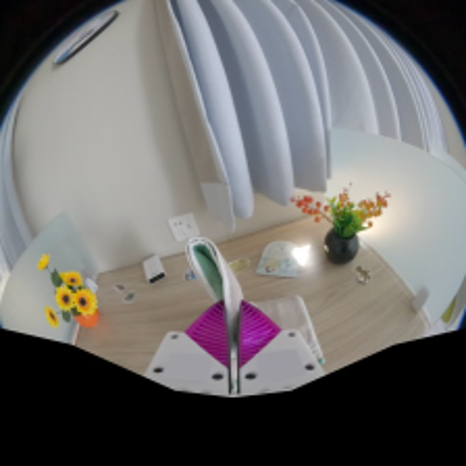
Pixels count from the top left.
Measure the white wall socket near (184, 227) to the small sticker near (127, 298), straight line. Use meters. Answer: 0.305 m
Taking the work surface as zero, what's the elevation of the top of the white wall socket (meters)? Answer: 0.129 m
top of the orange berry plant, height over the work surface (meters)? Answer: 0.207 m
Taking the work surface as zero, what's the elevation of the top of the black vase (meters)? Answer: 0.081 m
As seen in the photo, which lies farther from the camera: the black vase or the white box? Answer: the white box
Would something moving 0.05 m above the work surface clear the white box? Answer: yes
